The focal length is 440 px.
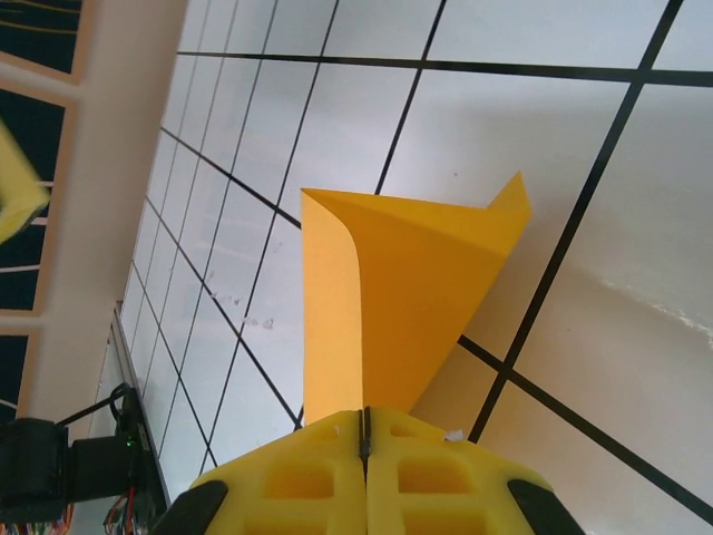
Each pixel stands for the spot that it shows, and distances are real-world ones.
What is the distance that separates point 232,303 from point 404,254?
250 mm

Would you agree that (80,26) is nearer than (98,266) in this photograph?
Yes

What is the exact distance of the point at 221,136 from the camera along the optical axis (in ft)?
1.34

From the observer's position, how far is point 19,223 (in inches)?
6.56

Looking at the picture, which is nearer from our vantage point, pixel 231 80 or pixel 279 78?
pixel 279 78

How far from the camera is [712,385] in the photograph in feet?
0.35

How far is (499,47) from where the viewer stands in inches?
6.65

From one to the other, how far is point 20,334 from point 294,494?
78.1cm

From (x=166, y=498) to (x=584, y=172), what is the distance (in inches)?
17.78

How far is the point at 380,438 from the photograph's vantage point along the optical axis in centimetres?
7.5

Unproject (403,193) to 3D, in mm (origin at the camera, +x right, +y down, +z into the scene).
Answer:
(22, -36, 203)

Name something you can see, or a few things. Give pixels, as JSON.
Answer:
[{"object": "paper", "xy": [390, 300]}]

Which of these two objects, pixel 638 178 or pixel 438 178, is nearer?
pixel 638 178

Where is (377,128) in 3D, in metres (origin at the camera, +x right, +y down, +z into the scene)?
(0.011, -0.073, 0.224)

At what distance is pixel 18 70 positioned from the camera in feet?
1.78

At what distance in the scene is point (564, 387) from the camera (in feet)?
0.45

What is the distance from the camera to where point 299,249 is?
0.27 m

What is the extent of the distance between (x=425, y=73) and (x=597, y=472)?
0.17 m
